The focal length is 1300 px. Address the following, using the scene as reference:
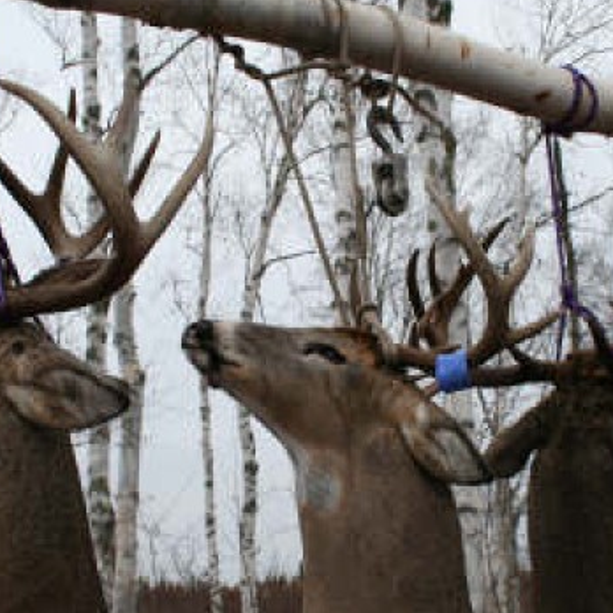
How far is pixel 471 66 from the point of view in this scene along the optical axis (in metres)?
2.67

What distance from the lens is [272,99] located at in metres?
2.63

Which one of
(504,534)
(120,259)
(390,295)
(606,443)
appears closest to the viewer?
(120,259)

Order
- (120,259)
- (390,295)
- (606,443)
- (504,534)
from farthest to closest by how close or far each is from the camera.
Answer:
1. (390,295)
2. (504,534)
3. (606,443)
4. (120,259)

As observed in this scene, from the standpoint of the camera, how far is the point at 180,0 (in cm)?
235

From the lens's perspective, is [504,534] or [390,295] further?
[390,295]

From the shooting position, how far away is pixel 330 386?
92.4 inches

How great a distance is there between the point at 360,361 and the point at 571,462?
499mm

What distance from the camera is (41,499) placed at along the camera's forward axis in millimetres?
2123

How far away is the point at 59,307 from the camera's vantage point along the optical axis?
7.02 ft

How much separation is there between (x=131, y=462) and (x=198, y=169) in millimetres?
8461

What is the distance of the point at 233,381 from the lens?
228 centimetres

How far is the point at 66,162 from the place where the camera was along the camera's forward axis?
2541 mm

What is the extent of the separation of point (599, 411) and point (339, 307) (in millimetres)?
563

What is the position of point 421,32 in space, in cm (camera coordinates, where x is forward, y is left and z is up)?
(261, -23, 55)

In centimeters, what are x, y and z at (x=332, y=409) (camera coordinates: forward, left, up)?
(234, -5, -19)

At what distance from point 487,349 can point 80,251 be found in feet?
2.63

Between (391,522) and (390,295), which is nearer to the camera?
(391,522)

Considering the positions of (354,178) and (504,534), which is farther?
(504,534)

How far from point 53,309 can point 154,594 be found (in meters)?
16.9

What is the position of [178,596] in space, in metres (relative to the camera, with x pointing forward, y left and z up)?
(18.57, 1.83, -4.16)

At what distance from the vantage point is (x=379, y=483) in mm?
2296

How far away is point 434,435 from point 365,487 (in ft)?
0.50
